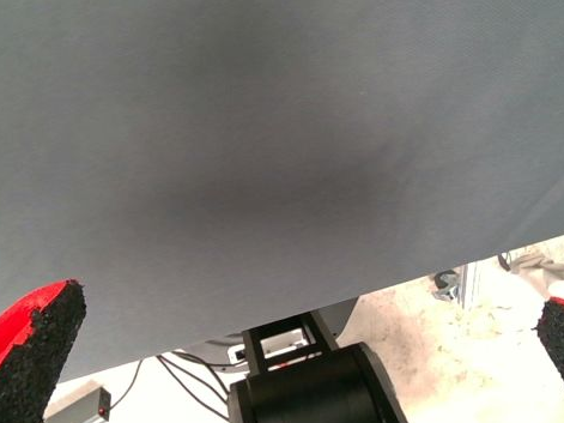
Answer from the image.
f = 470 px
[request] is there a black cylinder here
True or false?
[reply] True.
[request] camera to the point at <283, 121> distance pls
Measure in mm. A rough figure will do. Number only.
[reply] 181
